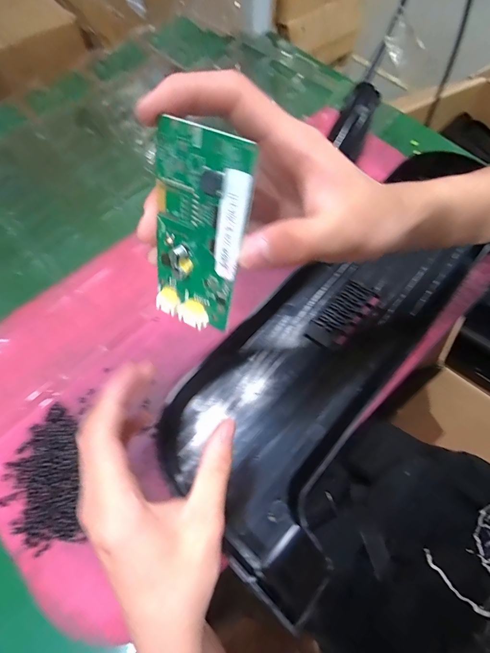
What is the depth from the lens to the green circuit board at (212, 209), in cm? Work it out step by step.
Edge pixels: (209, 127), (182, 322)
Physical span across the view ≈ 9.4 cm
Span in the image = √((209 - 182)² + (322 - 127)²) = 197 px
Focal length ≈ 330 px
Distance = focal length · physical span / span in the image = 330 · 9.4 / 197 = 15.7 cm
